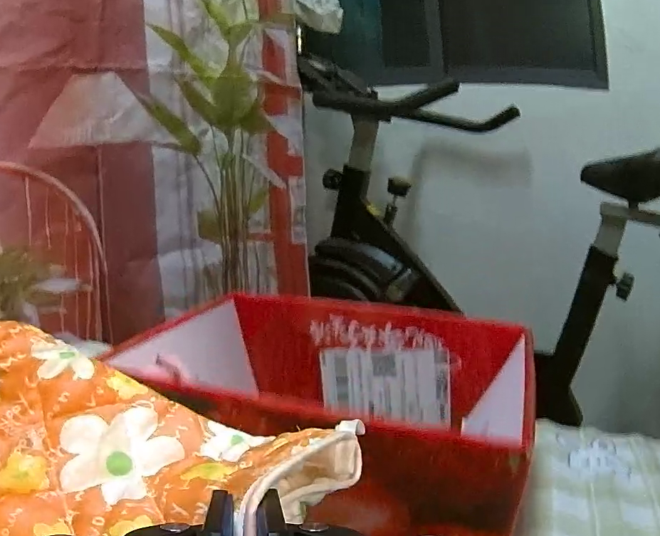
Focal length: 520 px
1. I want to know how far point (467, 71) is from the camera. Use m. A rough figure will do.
1.43 meters, roughly.
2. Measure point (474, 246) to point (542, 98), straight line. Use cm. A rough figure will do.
I'd say 44 centimeters.
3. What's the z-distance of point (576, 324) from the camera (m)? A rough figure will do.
Approximately 0.98 meters.
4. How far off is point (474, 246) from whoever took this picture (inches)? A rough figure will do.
Roughly 54 inches.
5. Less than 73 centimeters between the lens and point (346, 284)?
nope
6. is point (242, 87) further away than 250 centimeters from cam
nope
